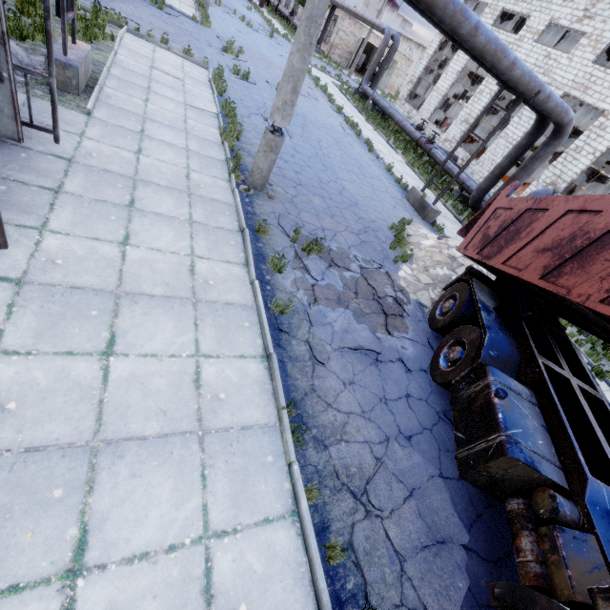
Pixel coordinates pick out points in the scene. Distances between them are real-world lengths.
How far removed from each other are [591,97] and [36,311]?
2540 centimetres

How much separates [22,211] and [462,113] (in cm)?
2815

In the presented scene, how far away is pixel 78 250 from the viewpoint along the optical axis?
170 inches

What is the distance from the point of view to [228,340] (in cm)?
447

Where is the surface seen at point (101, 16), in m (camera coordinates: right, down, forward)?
(-7.15, -10.13, 10.72)

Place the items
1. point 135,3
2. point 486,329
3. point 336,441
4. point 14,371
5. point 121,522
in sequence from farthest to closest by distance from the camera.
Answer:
1. point 135,3
2. point 486,329
3. point 336,441
4. point 14,371
5. point 121,522

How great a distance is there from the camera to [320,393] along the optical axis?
4605 millimetres

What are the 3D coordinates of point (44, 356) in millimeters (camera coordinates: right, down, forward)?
(-2796, 557, 3271)

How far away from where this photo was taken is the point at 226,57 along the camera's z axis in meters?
15.7

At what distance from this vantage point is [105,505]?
2.73m

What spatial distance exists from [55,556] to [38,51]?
10.6 meters

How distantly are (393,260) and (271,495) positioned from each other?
6.78 meters

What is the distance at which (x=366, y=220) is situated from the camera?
32.5 feet

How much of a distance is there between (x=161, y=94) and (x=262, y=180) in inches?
184

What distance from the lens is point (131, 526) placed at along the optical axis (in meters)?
2.72

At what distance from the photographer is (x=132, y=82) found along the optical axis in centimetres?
870

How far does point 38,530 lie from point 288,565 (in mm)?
2214

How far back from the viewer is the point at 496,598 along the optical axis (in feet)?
9.10

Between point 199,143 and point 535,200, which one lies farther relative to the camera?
point 199,143

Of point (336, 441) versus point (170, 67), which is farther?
point (170, 67)

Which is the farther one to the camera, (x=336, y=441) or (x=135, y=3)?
(x=135, y=3)

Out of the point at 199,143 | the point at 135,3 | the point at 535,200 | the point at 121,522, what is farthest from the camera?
the point at 135,3

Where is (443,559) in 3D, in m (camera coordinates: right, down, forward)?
(1.72, 3.16, 3.79)
